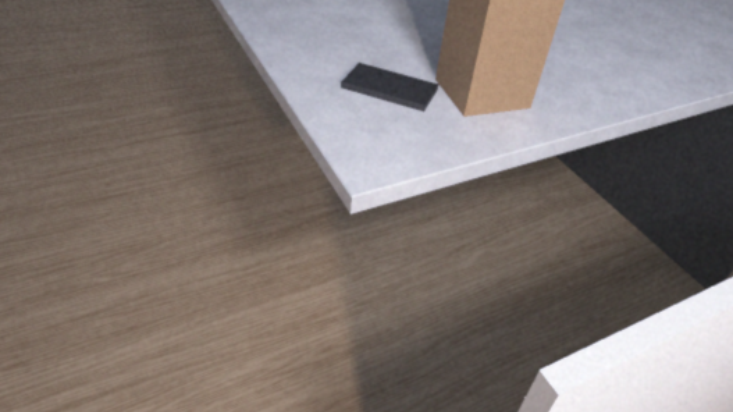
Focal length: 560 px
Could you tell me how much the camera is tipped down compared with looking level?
roughly 43°
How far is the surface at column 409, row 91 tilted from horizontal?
roughly 0°
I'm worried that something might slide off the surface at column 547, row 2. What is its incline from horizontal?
roughly 90°
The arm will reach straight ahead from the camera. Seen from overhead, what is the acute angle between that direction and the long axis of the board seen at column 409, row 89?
roughly 72°
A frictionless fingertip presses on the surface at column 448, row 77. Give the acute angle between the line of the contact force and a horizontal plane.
roughly 0°
